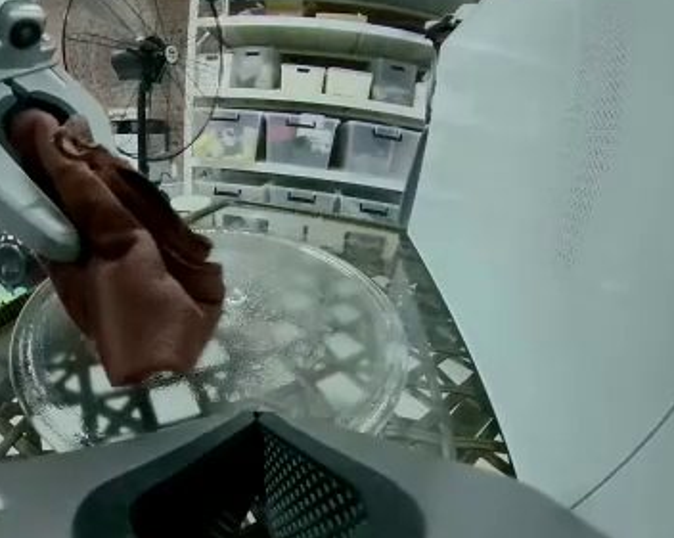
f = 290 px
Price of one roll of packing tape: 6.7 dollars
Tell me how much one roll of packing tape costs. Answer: 6.7 dollars
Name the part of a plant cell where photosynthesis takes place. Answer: The chloroplast
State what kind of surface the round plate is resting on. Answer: A glass tabletop
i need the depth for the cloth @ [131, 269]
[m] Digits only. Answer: 0.09
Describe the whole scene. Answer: A white robotic gripper on the left holds a piece of fabric above a large round glass plate on a glass-topped table. Behind it are white shelves stacked with clear and white storage bins, and a spoked wheel stands at the upper left. A large pale panel fills the right side, and part of a grey device is visible at the bottom edge.
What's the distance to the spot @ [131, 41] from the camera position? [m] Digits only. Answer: 0.70
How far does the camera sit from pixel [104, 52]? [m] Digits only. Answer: 1.62
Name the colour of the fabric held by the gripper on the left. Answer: Reddish brown
